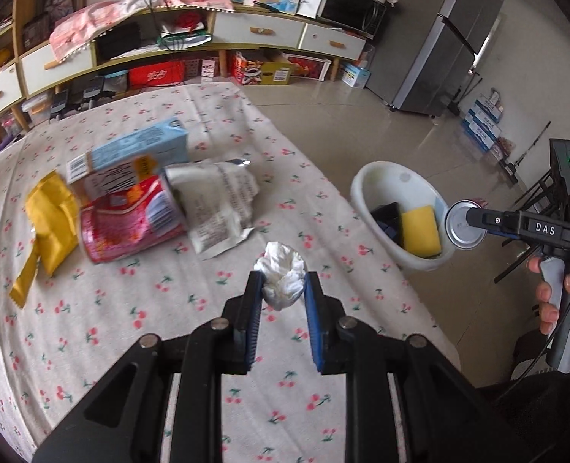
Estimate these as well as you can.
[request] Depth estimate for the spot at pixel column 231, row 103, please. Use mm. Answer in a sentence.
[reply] The depth is 308 mm.
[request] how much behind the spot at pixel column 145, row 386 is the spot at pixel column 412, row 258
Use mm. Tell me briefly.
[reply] Just about 204 mm.
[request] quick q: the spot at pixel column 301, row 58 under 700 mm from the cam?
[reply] No.
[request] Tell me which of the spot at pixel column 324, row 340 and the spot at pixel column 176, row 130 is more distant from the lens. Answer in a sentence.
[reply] The spot at pixel column 176, row 130 is further away.
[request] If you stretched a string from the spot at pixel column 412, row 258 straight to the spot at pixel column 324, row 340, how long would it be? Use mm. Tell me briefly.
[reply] Looks like 225 mm.
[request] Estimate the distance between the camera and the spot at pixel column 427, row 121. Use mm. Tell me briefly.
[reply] Around 1495 mm.
